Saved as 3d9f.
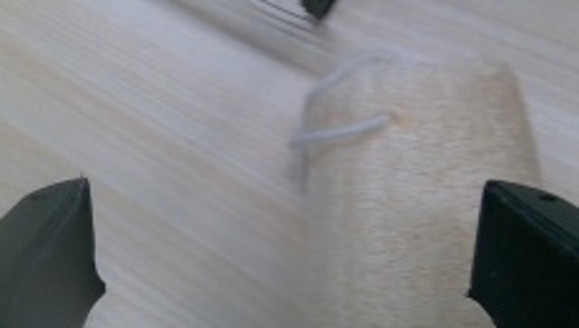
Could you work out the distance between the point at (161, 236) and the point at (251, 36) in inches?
The distance is about 3.3 inches.
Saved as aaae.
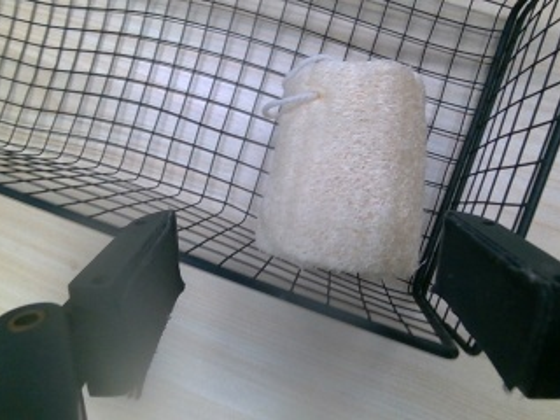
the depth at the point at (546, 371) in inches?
2.7 inches from the camera.
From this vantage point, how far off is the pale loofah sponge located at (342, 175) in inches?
The pale loofah sponge located at (342, 175) sits about 5.3 inches away.
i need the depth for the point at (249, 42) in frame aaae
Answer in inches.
Its depth is about 8.0 inches.
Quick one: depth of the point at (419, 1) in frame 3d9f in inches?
Roughly 7.8 inches.
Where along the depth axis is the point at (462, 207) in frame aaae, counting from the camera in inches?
Estimated at 6.6 inches.
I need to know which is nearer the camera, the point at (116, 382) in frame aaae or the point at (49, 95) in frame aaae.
The point at (116, 382) in frame aaae, by the look of it.
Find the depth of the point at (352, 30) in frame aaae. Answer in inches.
The depth is 7.7 inches.
